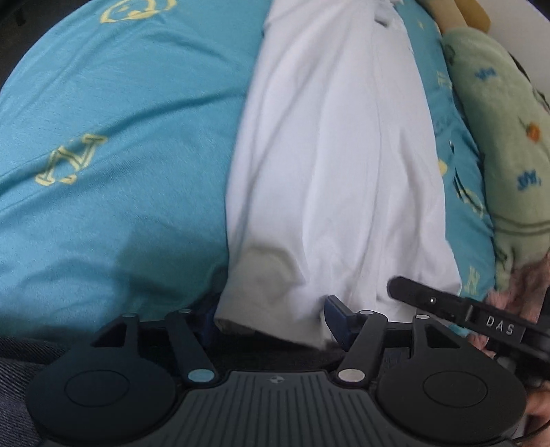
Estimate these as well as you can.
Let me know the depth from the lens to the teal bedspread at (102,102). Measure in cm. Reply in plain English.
Estimated at 12.9 cm.
